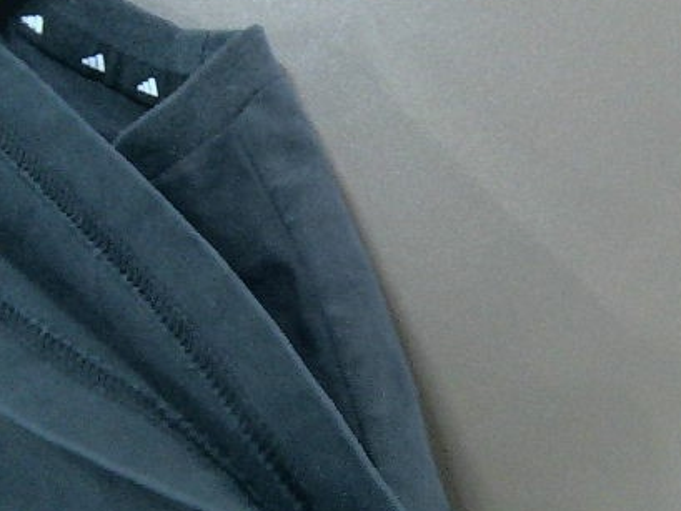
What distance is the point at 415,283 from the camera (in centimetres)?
20.4

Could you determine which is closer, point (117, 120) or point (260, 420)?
point (260, 420)

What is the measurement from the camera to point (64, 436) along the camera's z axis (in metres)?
0.203

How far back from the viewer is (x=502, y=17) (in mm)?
205

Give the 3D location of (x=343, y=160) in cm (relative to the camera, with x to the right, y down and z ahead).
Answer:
(0.1, -2.6, 20.9)

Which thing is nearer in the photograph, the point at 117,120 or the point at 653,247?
the point at 653,247

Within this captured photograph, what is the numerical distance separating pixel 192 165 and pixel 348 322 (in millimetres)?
61

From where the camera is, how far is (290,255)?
20.5cm

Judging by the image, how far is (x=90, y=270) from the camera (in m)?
0.204

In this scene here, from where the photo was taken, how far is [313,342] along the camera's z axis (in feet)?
0.659

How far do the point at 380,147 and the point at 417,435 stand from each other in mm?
77

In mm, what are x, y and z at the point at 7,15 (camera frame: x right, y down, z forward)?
(-96, -69, 225)

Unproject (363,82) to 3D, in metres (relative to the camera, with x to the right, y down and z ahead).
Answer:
(0.006, -0.046, 0.210)

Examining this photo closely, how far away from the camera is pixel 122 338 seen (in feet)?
0.660

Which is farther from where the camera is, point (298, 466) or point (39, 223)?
point (39, 223)

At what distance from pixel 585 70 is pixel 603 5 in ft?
0.057

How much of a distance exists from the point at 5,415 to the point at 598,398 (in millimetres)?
159

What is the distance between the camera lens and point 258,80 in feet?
0.695

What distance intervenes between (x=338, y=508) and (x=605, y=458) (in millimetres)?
69

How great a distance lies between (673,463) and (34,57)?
8.13 inches

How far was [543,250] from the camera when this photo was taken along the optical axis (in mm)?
200
